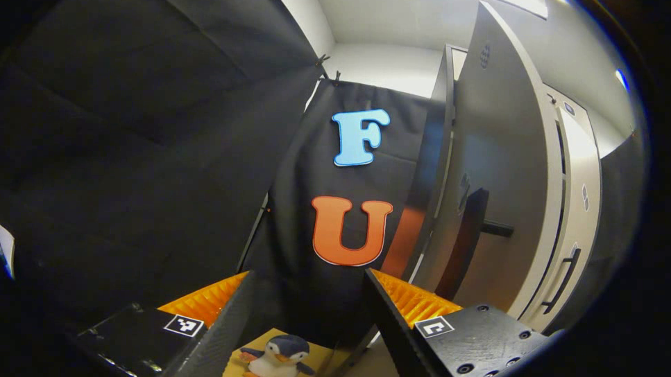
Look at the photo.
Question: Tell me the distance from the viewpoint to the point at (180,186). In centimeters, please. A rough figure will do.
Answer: Depth: 46 centimeters.

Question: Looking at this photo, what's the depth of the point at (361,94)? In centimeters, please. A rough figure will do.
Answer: Roughly 107 centimeters.

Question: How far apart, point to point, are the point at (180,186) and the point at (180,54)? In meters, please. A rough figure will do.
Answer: Looks like 0.37 meters.

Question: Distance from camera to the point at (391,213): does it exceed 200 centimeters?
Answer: No

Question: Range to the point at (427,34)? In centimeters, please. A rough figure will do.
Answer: Maybe 152 centimeters.

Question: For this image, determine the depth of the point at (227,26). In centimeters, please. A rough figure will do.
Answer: 39 centimeters.

